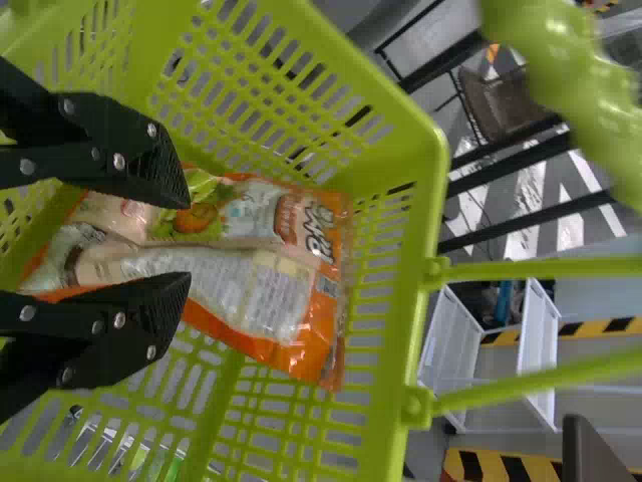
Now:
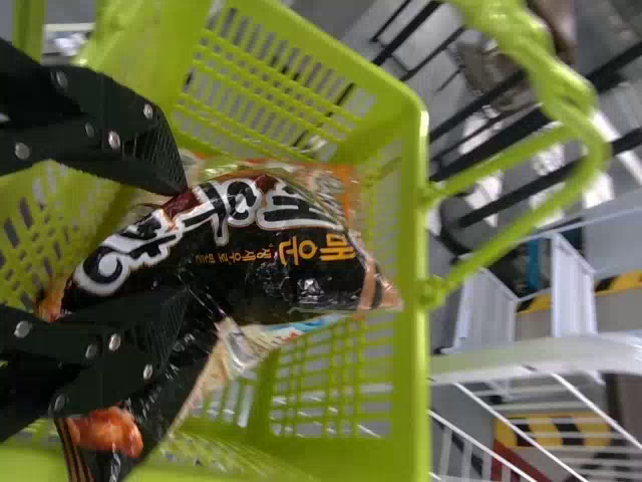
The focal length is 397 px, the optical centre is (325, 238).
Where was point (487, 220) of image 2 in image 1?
[464, 249]
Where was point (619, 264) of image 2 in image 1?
[586, 312]
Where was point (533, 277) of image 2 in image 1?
[500, 310]
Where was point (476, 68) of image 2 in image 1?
[475, 96]
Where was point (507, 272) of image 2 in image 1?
[475, 301]
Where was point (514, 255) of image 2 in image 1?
[485, 285]
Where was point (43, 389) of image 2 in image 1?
on the gripper
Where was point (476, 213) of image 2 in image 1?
[455, 241]
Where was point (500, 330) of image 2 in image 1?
[462, 361]
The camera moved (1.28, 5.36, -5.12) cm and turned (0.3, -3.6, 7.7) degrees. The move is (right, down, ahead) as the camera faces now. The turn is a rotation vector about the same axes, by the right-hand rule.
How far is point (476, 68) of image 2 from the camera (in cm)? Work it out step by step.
Match in image 1: (475, 96)
Lens distortion: small
Without the rotation = (475, 96) rotated by (-0.3, 3.6, -7.7) degrees = (483, 74)
Disparity in x = 483 − 476 = 7 px, too small to triangulate
Estimated depth ≈ 199.6 cm
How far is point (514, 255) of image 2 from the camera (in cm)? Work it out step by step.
Match in image 1: (485, 285)
Lens distortion: small
Without the rotation = (485, 285) rotated by (-0.3, 3.6, -7.7) degrees = (520, 264)
Disparity in y = 264 − 255 = 9 px, too small to triangulate
Estimated depth ≈ 237.8 cm
